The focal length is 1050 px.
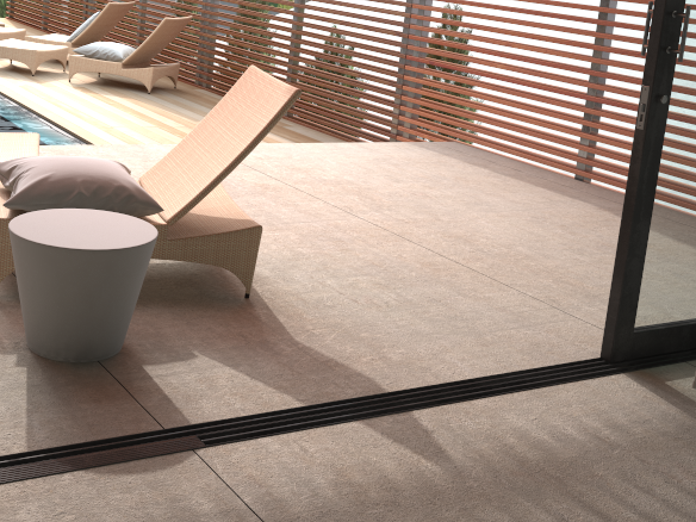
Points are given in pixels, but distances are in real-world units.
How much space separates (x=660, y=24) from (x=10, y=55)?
906 cm

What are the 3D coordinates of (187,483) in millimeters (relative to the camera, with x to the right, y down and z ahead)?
(-399, 542, 2692)

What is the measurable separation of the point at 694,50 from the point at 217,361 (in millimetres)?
1961

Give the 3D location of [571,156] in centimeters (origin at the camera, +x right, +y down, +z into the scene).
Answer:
(153, -72, 733)

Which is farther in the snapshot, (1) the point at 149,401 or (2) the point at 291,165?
(2) the point at 291,165

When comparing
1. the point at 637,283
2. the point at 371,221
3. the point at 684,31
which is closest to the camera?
the point at 684,31

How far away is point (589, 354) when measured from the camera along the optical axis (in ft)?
13.2

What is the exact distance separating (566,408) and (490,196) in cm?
314

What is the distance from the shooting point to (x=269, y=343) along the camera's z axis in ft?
12.1

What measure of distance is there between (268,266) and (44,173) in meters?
1.11

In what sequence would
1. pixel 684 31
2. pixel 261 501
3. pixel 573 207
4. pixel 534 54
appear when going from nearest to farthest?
pixel 261 501 < pixel 684 31 < pixel 573 207 < pixel 534 54

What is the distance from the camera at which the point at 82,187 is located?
384 centimetres

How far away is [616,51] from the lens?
6926 mm

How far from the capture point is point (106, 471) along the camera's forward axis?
269cm

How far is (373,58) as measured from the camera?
9.04 metres

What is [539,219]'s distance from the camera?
6.02 meters

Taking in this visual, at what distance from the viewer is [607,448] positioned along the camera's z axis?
322 cm

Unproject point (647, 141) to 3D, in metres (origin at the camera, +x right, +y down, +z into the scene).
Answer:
(1.02, -0.41, 3.67)

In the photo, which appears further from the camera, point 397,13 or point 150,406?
point 397,13

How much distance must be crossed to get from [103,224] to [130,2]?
963 centimetres

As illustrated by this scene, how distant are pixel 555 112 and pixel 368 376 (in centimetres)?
439

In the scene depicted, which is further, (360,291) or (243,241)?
(360,291)

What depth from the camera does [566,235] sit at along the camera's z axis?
575 cm
